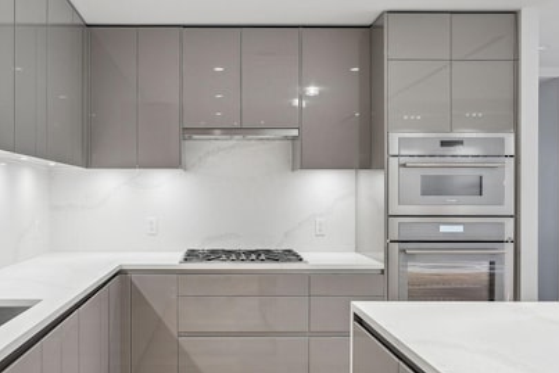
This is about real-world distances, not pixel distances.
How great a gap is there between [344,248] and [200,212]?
108cm

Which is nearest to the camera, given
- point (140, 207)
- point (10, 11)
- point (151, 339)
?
point (10, 11)

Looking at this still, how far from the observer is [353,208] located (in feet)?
12.7

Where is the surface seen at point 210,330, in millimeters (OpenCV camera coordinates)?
(-426, 881, 3140)

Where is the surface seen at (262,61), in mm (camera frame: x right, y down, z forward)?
(-117, -823, 3463)

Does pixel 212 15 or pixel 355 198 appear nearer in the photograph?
pixel 212 15

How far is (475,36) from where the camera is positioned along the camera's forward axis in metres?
3.37

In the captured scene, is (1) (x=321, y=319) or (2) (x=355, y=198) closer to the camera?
(1) (x=321, y=319)

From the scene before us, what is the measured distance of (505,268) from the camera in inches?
132

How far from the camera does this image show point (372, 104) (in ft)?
11.5

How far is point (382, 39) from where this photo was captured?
334 cm

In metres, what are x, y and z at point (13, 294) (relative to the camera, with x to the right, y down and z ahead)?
(-1.08, 0.44, 1.99)

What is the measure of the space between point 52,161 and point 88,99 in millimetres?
802

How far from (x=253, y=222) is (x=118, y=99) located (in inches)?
50.6

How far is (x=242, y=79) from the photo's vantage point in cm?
345

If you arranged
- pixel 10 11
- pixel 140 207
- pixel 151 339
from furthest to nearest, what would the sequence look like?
pixel 140 207, pixel 151 339, pixel 10 11

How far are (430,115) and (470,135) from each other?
272 millimetres

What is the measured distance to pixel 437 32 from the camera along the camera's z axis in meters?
3.34

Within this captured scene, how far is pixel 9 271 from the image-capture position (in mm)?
2634

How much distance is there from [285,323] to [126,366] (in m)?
0.99

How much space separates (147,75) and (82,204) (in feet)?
3.45

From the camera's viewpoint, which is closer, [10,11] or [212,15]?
[10,11]

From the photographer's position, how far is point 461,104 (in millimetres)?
3350
